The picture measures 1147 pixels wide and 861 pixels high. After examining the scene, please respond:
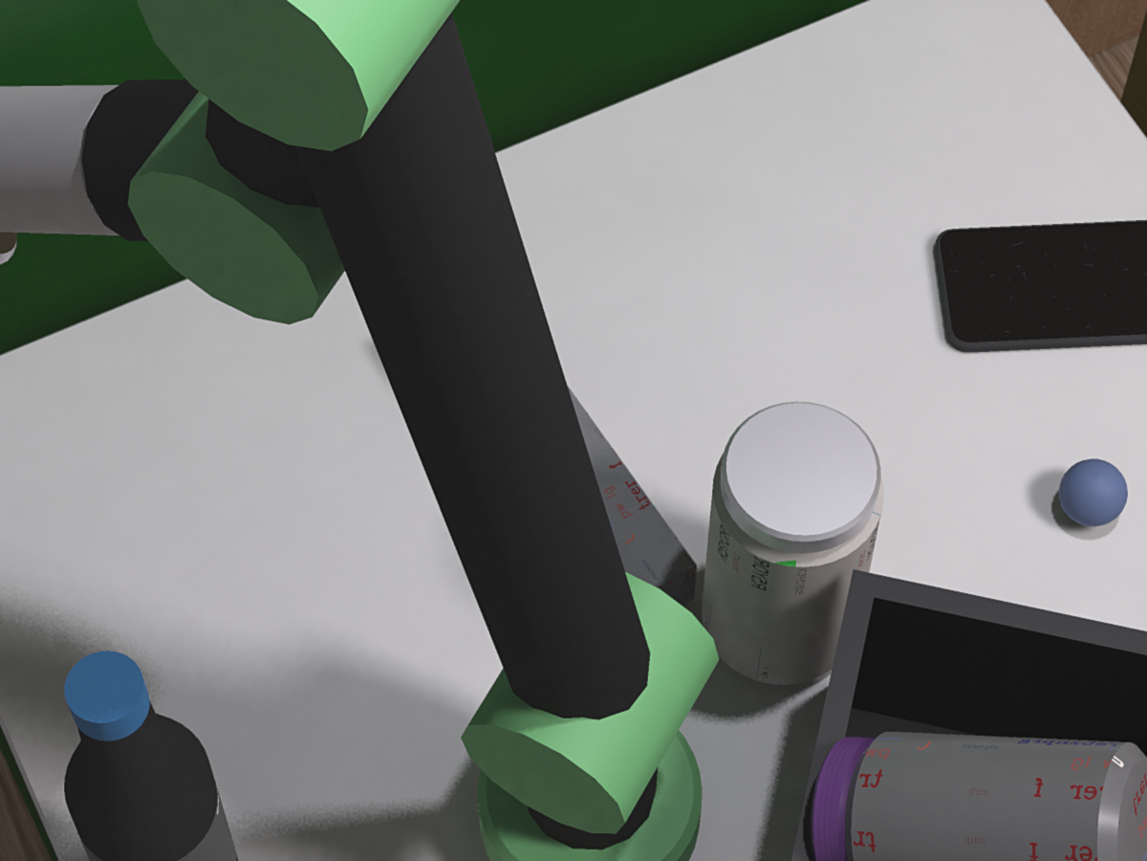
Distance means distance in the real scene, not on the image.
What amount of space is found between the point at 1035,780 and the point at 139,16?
60.7 centimetres

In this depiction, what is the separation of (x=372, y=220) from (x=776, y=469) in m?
0.376

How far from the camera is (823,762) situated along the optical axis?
1142 mm

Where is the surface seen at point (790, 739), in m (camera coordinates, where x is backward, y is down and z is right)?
(-1.294, 0.143, 0.101)

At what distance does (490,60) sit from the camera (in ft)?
5.131

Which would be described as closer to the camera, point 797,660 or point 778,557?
point 778,557

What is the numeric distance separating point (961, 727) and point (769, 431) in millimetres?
186

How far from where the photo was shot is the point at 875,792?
1.118 meters

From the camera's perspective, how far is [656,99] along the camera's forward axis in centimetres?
147.4

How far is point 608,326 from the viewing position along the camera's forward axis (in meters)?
1.405

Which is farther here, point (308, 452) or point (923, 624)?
point (308, 452)

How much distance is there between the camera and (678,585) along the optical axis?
1304 millimetres

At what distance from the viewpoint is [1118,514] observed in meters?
1.333

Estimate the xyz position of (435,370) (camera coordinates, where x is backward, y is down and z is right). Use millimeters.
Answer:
(-922, -20, -46)

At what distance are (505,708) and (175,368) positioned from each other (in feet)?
1.151

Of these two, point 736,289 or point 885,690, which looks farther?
point 736,289

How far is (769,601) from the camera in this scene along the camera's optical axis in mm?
1227
